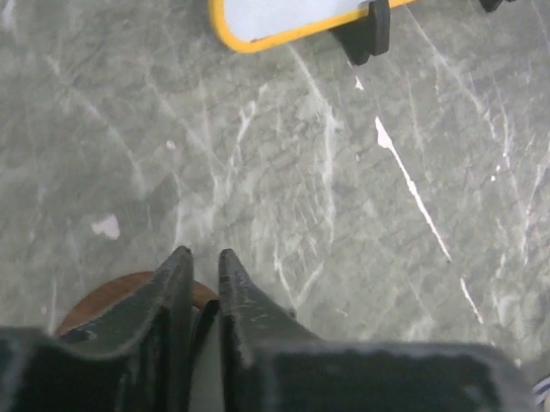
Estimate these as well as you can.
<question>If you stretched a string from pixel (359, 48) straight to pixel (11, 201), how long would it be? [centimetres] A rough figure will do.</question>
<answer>21 centimetres</answer>
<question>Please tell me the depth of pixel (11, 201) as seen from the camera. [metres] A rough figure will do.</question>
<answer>0.18 metres</answer>
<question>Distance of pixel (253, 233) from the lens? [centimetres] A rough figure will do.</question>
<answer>23 centimetres</answer>
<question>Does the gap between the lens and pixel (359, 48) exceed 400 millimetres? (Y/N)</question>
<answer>N</answer>
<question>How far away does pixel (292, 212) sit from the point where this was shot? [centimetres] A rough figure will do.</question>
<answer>24 centimetres</answer>
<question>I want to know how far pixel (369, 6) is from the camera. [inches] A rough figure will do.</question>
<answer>10 inches</answer>
